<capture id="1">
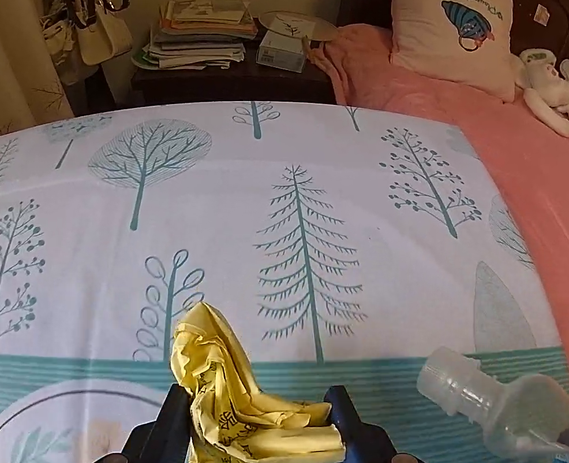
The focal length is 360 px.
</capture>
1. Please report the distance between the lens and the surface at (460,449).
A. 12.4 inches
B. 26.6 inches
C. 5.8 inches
C. 5.8 inches
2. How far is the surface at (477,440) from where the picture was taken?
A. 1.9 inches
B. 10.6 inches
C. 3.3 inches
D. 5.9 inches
D. 5.9 inches
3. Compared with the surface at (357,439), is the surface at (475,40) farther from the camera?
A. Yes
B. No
A. Yes
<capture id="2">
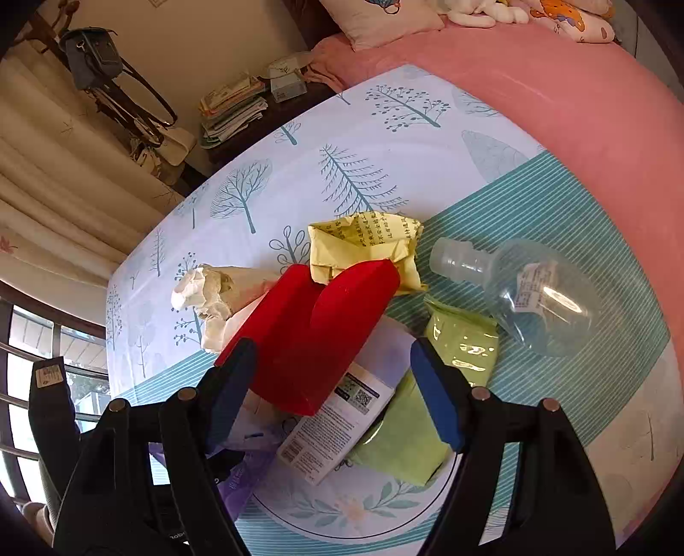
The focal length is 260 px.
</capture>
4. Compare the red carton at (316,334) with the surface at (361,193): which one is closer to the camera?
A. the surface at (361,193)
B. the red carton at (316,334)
B. the red carton at (316,334)
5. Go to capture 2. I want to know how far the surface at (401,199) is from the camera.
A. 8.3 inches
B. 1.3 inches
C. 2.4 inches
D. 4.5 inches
A. 8.3 inches
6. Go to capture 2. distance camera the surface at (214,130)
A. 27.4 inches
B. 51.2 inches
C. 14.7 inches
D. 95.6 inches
A. 27.4 inches
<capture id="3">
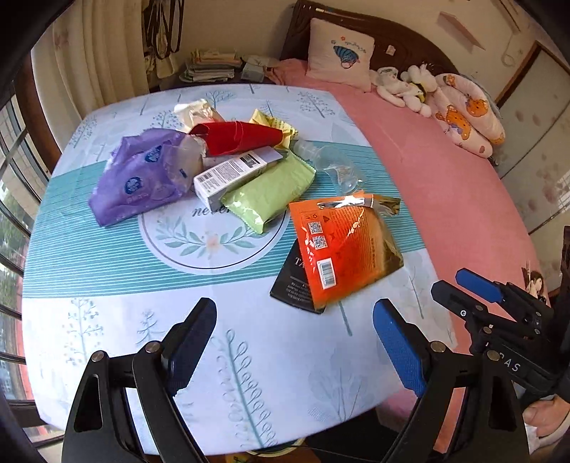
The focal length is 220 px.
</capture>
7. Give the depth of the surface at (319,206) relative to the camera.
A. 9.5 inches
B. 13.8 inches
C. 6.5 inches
A. 9.5 inches
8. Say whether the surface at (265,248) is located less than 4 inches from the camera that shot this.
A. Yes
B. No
B. No
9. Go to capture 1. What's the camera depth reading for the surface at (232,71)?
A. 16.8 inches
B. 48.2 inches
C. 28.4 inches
C. 28.4 inches
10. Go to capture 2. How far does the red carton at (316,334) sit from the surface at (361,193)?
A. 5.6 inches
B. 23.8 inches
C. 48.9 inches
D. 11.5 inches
A. 5.6 inches
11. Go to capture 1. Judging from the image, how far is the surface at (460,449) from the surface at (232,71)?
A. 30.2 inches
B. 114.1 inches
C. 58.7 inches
A. 30.2 inches
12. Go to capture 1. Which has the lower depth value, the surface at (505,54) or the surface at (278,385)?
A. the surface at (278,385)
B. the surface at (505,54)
A. the surface at (278,385)
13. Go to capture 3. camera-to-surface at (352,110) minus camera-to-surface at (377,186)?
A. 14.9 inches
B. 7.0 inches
A. 14.9 inches
